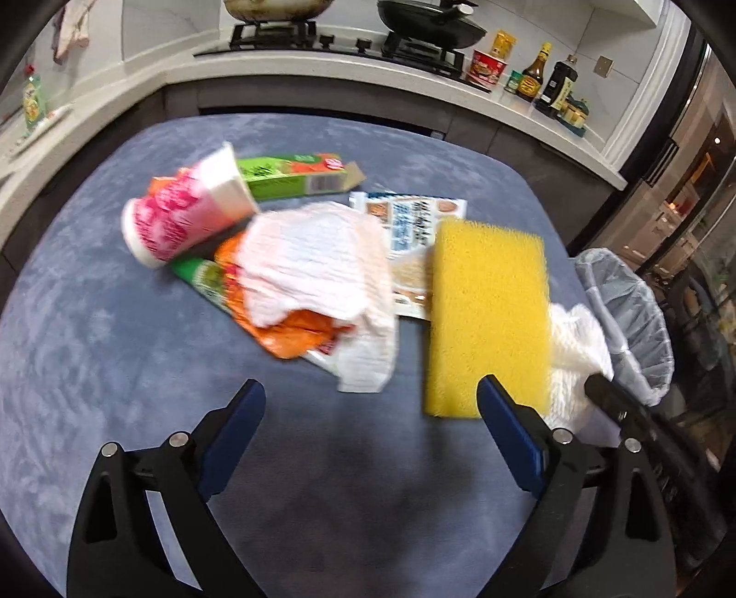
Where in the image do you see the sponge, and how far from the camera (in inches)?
490,318, 6.1 inches
